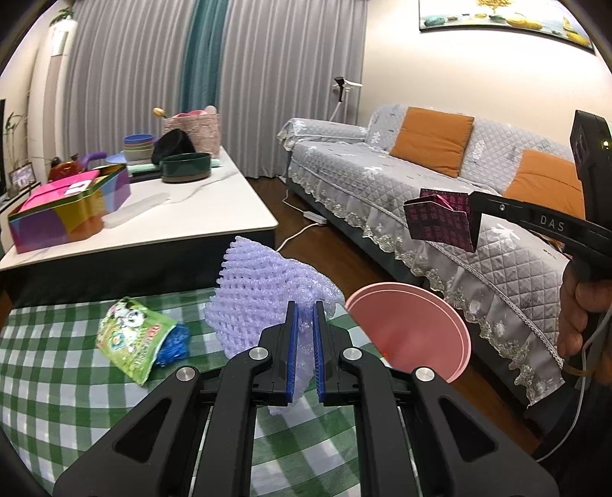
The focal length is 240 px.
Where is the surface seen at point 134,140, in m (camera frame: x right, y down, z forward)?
(-0.588, -0.371, 0.581)

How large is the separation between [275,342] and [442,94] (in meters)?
1.820

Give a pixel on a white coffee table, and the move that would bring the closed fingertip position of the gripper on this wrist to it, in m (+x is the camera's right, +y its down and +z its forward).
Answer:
(184, 218), offset (-0.195, -0.084, 0.207)

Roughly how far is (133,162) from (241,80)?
5.212ft

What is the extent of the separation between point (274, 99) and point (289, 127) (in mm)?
535

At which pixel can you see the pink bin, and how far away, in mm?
[413,329], 479 mm

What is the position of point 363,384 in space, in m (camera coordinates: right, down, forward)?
(0.019, 0.044, 0.066)

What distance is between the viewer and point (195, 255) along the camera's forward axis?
31.0 cm

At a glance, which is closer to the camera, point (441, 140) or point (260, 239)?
point (260, 239)

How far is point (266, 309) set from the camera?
154mm

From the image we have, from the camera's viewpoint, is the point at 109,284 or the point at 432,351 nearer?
the point at 109,284

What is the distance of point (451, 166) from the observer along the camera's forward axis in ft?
3.509

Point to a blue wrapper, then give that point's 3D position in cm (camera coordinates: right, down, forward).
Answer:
(174,344), at (-15.7, 11.4, 23.3)

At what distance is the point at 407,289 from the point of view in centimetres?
46.5

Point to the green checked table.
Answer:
(57, 375)

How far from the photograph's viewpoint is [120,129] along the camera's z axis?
4.421ft

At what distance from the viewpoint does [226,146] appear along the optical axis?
191.9cm

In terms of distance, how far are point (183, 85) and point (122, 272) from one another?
6.376 ft

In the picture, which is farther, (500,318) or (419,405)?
(500,318)

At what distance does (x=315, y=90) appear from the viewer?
1.928m

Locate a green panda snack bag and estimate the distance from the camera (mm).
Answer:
(132, 338), 230 mm

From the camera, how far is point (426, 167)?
118.4 centimetres

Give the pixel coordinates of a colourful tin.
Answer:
[69, 207]
